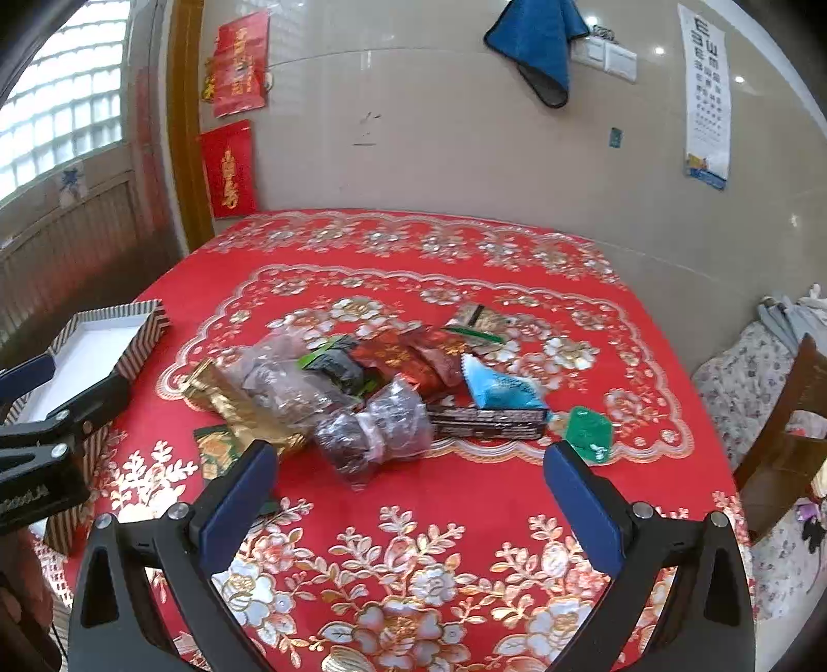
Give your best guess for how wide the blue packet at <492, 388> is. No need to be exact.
3 cm
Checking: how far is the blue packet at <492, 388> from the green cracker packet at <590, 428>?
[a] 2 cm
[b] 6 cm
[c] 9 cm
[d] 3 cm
c
